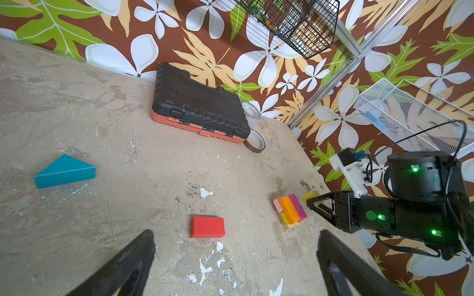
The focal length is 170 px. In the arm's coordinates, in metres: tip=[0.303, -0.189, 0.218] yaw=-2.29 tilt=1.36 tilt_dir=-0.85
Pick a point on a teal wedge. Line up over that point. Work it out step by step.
Teal wedge: pixel (64, 171)
Where the gripper would land: below the image
Offset right in the image ~ -0.156 m
Offset up in the image ~ 0.110 m
Image right, in the arm's axes = (cos(yaw), sin(yaw)) = (cos(-2.29), sin(-2.29)) = (-0.659, -0.752)
Image up, in the arm's axes = (-sin(yaw), cos(yaw)) = (0.752, -0.659)
Move = offset right * image right + offset up * image up = -0.156 * (-0.659, -0.752) + 0.110 * (0.752, -0.659) = (0.186, 0.045) m
Target = tip + move = (0.303, -0.189) + (0.186, 0.045) = (0.489, -0.144) m
Distance to move = sqrt(0.186**2 + 0.045**2) = 0.191 m
Lined up to begin with (within 0.02 m)? 0.191 >= 0.02, so no
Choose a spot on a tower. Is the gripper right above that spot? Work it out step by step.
Tower: pixel (290, 211)
Where the gripper would land: below the image
Offset right in the image ~ 0.251 m
Offset up in the image ~ 0.163 m
Image right, in the arm's axes = (cos(yaw), sin(yaw)) = (cos(-2.29), sin(-2.29)) = (-0.659, -0.752)
Image up, in the arm's axes = (-sin(yaw), cos(yaw)) = (0.752, -0.659)
Move = offset right * image right + offset up * image up = 0.251 * (-0.659, -0.752) + 0.163 * (0.752, -0.659) = (-0.043, -0.296) m
Target = tip + move = (0.303, -0.189) + (-0.043, -0.296) = (0.260, -0.485) m
Distance to move = sqrt((-0.043)**2 + (-0.296)**2) = 0.299 m
Lined up (within 0.02 m)? 0.299 >= 0.02, so no
